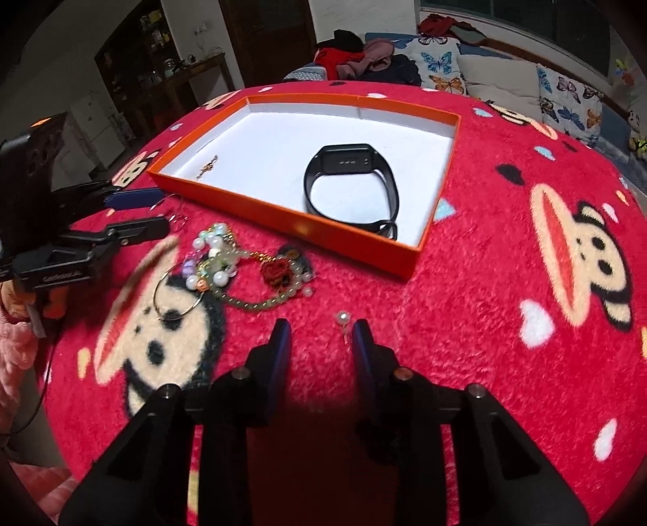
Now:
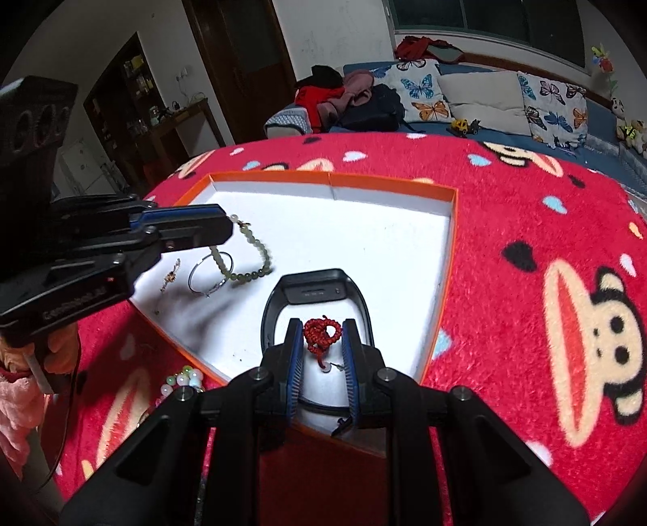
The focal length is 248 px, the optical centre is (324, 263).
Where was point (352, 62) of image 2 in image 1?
[374, 31]
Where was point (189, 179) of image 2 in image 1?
[216, 109]
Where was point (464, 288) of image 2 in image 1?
[463, 181]
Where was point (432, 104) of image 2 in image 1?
[449, 80]
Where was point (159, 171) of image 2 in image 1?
[171, 118]
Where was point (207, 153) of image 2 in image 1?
[234, 92]
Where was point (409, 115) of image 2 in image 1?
[425, 85]
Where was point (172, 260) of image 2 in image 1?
[208, 157]
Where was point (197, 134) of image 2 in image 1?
[211, 87]
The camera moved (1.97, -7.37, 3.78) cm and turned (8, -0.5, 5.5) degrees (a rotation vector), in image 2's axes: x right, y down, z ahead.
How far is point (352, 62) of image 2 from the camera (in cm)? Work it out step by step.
In image 1: (374, 31)
Lens distortion: too large to triangulate
Estimated depth ≈ 137.2 cm
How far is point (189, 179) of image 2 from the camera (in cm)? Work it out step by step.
In image 1: (216, 109)
Lens distortion: too large to triangulate
Estimated depth ≈ 41.0 cm
